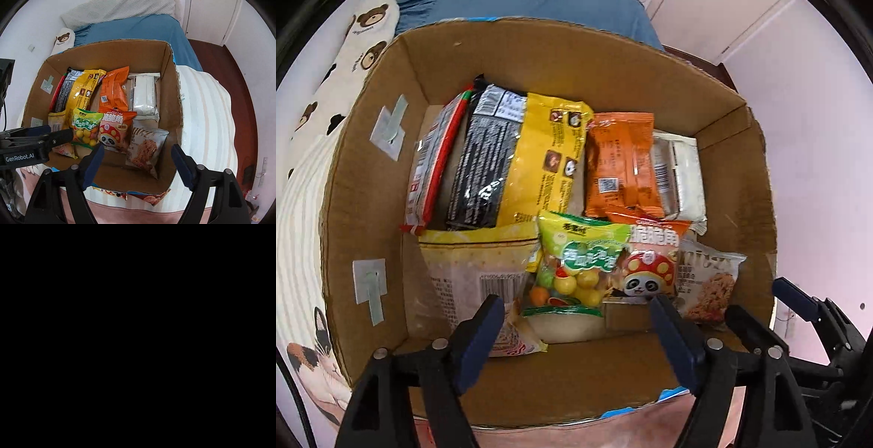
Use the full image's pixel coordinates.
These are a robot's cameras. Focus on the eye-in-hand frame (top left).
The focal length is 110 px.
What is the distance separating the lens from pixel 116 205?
0.194 m

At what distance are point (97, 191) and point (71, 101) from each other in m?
0.229

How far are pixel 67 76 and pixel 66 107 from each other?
0.091 metres

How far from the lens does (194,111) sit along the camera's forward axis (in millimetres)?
226

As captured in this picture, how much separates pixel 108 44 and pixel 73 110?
0.157 meters

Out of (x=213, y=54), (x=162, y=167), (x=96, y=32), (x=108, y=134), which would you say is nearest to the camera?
(x=162, y=167)

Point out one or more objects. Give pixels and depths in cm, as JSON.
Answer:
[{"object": "panda snack pack", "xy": [114, 132], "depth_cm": 18.6}, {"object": "cardboard box", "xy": [172, 72], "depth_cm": 15.1}, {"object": "striped blanket", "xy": [207, 112], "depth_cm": 22.0}, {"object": "green bubble-gum bag", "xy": [85, 128], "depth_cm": 19.5}, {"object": "silver oat cookie pack", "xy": [146, 151], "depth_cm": 16.2}, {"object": "blue sheet", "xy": [138, 29], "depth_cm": 76.3}]

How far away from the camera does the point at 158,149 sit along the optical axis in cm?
15.7

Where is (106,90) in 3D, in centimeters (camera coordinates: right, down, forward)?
(-6.7, -5.7, 22.3)

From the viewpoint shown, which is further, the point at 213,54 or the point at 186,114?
the point at 213,54

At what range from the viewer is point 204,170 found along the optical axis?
0.205 ft

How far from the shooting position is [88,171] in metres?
0.070

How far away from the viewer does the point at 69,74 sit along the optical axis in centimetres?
22.5

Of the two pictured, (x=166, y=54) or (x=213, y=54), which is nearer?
(x=166, y=54)

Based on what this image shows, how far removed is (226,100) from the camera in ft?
0.802

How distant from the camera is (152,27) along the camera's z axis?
74.3 cm

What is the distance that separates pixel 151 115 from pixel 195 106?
0.389ft

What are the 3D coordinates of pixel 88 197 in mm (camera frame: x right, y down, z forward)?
(-131, 218, 202)
